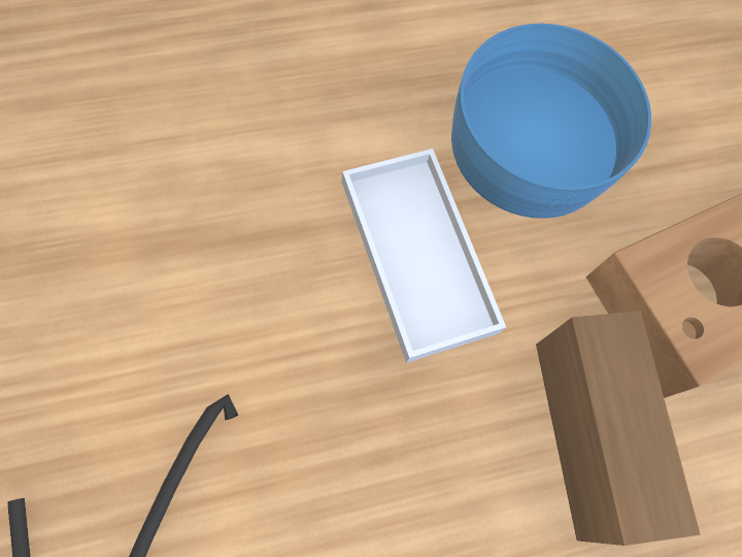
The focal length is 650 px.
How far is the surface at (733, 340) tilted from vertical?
about 90°

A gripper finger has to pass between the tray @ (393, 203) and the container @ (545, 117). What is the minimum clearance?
about 1.1 cm

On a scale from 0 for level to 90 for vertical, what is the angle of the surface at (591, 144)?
about 0°

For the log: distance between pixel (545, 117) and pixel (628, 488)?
about 19.0 cm

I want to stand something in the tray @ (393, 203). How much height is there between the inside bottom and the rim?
about 0.8 cm

